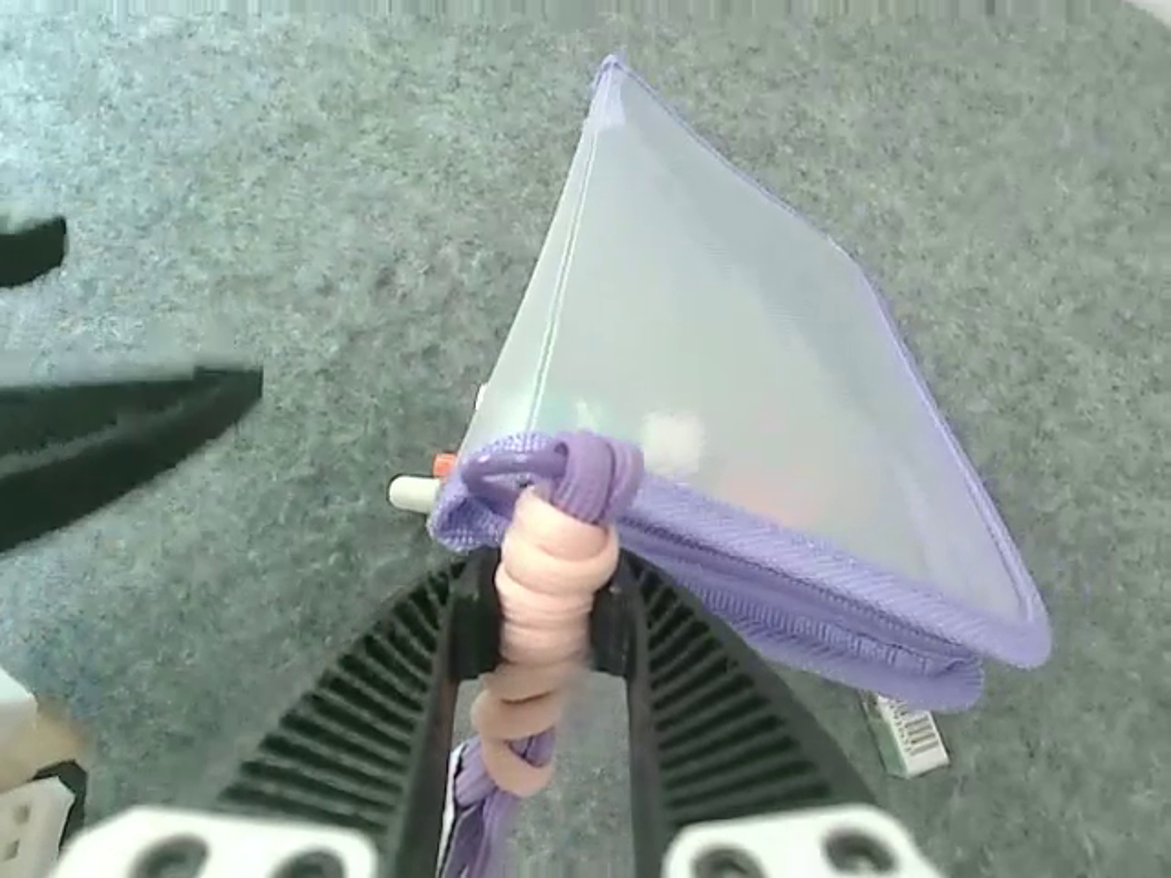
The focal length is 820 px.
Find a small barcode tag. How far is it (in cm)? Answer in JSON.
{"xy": [912, 750], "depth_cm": 26.1}
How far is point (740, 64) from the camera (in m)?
0.348
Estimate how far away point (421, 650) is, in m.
0.103
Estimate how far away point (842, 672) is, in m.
0.190
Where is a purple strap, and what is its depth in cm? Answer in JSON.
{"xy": [588, 474], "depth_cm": 12.8}
